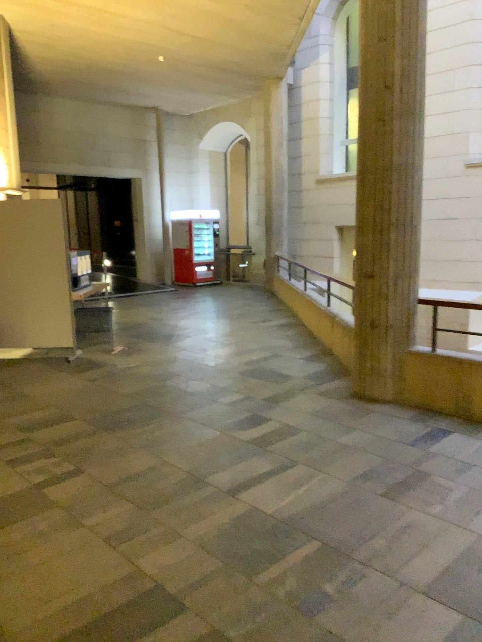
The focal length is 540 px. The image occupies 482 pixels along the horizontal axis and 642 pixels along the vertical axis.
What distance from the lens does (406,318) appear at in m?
4.57

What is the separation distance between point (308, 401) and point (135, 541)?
2.34 meters

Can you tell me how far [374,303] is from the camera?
15.1 feet

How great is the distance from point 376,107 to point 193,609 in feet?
12.4

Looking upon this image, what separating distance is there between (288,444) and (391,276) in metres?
1.72

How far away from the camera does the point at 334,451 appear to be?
368 cm

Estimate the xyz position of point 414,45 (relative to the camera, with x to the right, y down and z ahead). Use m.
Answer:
(1.39, -2.14, 4.28)

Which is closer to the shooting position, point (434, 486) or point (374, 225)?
point (434, 486)

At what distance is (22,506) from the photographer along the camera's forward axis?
10.0ft

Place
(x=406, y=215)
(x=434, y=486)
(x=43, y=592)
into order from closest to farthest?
(x=43, y=592), (x=434, y=486), (x=406, y=215)

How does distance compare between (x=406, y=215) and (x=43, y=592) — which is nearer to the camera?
(x=43, y=592)

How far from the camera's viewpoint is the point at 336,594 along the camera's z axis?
2260 mm

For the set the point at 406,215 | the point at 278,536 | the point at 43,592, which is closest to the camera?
the point at 43,592

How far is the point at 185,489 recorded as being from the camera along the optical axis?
3.19 metres

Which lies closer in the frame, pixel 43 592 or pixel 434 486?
pixel 43 592

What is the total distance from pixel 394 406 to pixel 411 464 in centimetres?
114

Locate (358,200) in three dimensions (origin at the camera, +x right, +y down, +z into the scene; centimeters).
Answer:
(100, -95, 451)

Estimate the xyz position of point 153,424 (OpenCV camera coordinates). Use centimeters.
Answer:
(-69, 87, 426)

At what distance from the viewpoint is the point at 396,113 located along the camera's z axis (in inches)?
171

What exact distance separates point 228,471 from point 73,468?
3.35 ft

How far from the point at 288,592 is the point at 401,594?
473mm

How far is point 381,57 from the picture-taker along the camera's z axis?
167 inches

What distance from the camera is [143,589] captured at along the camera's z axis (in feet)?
7.63
